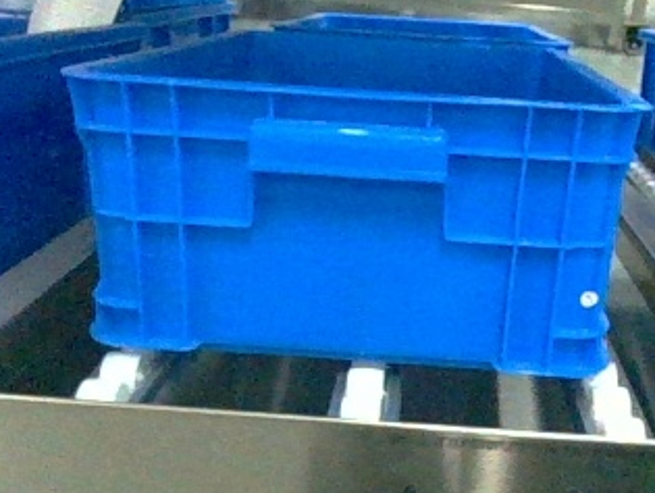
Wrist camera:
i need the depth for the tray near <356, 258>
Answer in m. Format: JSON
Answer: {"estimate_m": 0.473}
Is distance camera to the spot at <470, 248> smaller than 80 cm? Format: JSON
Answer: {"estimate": true}
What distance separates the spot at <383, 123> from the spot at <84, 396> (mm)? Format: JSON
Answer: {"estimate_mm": 222}
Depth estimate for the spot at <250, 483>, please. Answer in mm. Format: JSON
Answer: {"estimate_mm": 409}
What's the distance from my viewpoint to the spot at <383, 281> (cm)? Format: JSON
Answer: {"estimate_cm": 47.6}
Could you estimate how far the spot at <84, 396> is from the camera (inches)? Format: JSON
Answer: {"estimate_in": 18.8}
